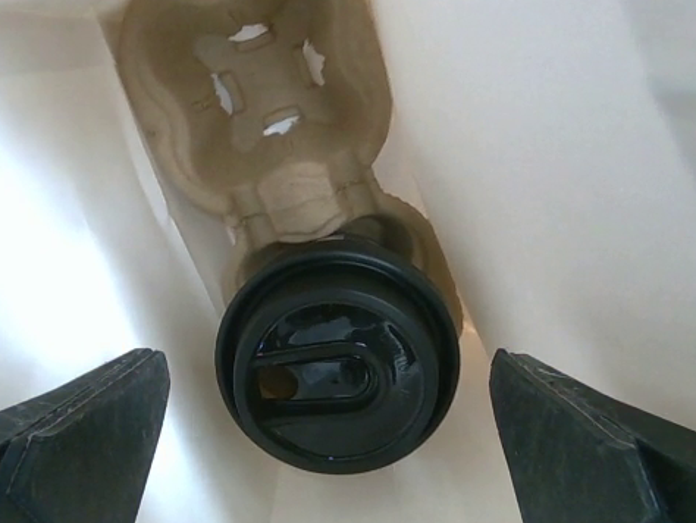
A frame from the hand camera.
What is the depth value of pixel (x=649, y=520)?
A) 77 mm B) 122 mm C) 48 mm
A
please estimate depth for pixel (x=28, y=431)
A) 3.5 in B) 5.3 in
A
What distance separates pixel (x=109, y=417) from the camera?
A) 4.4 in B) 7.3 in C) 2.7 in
A
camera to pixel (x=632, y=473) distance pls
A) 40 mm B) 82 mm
B
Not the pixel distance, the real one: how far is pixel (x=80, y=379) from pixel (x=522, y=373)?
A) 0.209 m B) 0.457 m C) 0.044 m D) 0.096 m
D
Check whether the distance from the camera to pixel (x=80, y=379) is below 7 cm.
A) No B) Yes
A
